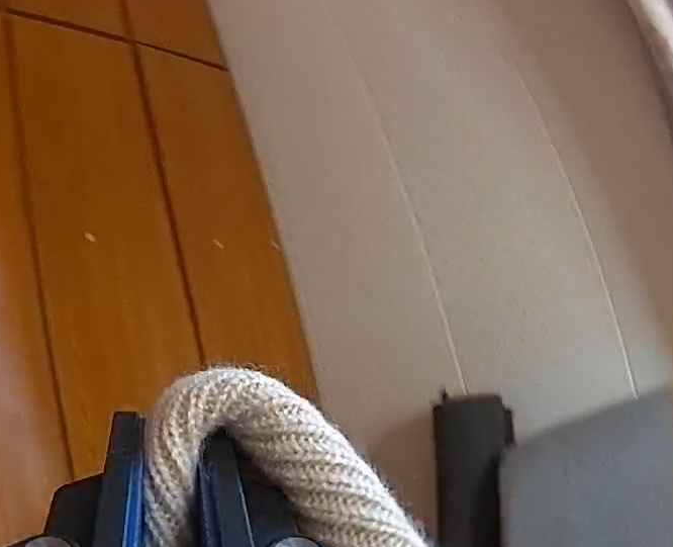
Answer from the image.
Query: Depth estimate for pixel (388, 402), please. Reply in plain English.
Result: The camera is separated from pixel (388, 402) by 1.50 meters.
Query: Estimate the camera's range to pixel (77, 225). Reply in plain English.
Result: From where the picture was taken, pixel (77, 225) is about 1.20 meters away.
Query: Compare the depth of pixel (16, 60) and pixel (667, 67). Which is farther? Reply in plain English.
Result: Between pixel (667, 67) and pixel (16, 60), the one that lies farther from the camera is pixel (16, 60).
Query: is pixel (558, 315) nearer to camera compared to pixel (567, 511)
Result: no
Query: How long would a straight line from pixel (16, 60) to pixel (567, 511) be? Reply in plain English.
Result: The estimated distance from pixel (567, 511) to pixel (16, 60) is 1.47 meters.
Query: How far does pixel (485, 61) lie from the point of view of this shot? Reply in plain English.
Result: Pixel (485, 61) has a depth from the camera of 1.37 meters.
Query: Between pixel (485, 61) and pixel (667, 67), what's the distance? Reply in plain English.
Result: The distance separating pixel (485, 61) and pixel (667, 67) is roughly 0.47 meters.
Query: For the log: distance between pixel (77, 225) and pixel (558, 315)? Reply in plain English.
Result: The straight-line distance between pixel (77, 225) and pixel (558, 315) is 1.03 meters.
